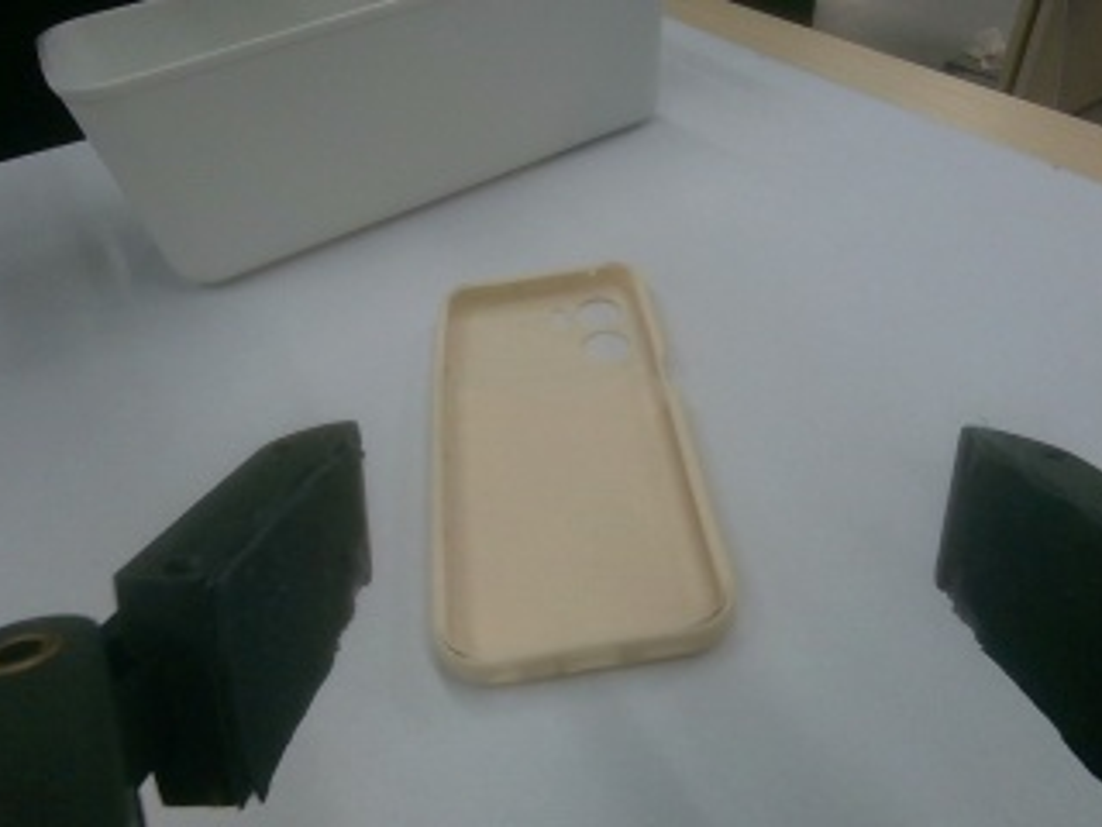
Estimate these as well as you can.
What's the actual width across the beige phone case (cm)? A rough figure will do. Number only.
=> 8
